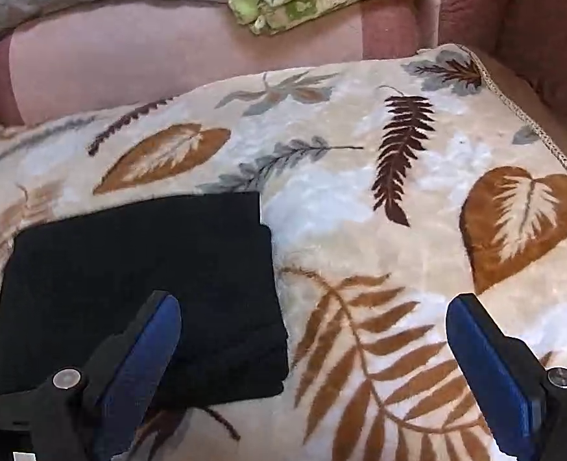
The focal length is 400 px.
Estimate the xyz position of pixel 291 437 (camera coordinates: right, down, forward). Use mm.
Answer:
(3, 111, 194)

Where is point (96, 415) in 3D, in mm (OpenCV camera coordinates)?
(-39, 39, 70)

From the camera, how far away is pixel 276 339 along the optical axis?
0.678 feet

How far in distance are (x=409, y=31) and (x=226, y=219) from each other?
530 mm

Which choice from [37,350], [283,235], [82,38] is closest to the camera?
[37,350]

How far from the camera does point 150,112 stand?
535 millimetres

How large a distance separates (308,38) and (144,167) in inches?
13.09

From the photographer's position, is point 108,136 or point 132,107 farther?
point 132,107

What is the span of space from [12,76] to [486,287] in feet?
2.56

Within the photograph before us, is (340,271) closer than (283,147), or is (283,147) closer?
(340,271)

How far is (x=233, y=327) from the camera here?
0.687ft

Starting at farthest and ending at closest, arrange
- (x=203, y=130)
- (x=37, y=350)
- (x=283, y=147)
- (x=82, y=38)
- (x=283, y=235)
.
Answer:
(x=82, y=38), (x=203, y=130), (x=283, y=147), (x=283, y=235), (x=37, y=350)

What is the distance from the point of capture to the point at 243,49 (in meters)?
0.57

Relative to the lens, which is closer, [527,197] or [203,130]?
[527,197]

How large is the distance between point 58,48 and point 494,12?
0.77m

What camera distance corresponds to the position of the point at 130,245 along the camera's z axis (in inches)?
9.94

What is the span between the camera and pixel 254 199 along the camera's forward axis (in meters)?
0.28

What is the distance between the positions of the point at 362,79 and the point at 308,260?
35.6cm

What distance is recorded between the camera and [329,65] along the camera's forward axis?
58.0 cm

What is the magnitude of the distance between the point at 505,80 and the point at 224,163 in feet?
1.40

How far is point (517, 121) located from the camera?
410 millimetres

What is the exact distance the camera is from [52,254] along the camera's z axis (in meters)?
0.26

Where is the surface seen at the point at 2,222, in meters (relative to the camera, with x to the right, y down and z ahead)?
(-0.316, 0.000, 0.369)
